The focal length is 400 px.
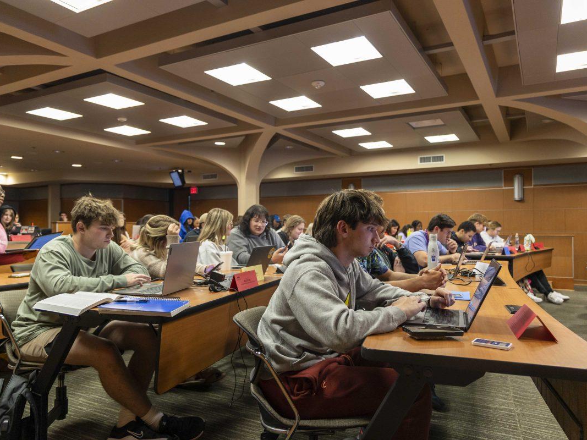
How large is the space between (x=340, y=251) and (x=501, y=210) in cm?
916

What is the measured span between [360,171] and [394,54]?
5.95 metres

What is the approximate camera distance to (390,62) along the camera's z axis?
177 inches

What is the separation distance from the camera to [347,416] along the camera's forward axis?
1.32m

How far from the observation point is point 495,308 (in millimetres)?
1778

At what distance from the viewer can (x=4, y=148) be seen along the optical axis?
8656 mm

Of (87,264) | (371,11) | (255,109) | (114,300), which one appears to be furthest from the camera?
(255,109)

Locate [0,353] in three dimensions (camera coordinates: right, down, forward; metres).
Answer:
(-2.27, 1.04, 3.14)

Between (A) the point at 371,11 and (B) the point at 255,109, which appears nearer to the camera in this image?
(A) the point at 371,11

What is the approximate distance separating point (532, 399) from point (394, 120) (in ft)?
17.0

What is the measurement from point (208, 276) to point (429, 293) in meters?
1.37

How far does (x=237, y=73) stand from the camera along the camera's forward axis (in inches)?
191

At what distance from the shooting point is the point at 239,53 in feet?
14.0

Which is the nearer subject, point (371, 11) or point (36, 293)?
point (36, 293)

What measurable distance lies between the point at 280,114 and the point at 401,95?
200cm

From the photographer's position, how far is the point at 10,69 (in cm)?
532

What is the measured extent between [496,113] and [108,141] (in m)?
7.27

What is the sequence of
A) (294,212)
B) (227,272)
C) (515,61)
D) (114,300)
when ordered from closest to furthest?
(114,300) < (227,272) < (515,61) < (294,212)

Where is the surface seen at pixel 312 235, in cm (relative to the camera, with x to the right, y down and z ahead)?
(8, 6, 162)

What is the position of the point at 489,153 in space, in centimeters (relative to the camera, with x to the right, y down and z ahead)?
(429, -145, 876)

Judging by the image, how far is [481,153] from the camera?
348 inches

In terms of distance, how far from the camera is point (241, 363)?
3.21m

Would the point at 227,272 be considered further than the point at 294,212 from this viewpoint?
No
